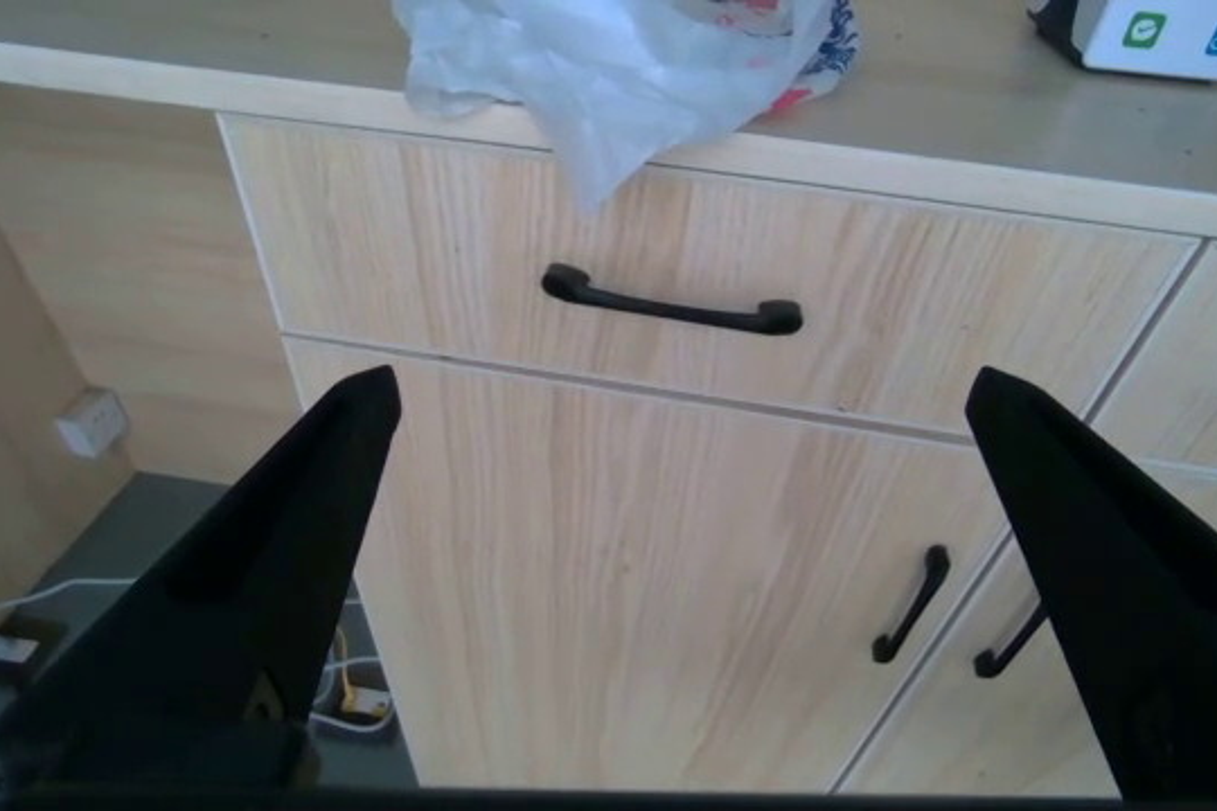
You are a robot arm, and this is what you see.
Operator: Someone wants to drag the black handle to the drawer seen at (413, 228). Do they drag it right or left in the picture?
Robot: left
Operator: In the image, should the white plastic shopping bag seen at (638, 75) move up or down to reach the drawer seen at (413, 228)?
Robot: down
Operator: Compared to the white plastic shopping bag seen at (638, 75), is the drawer seen at (413, 228) more to the left or to the right in this photo?
Robot: left
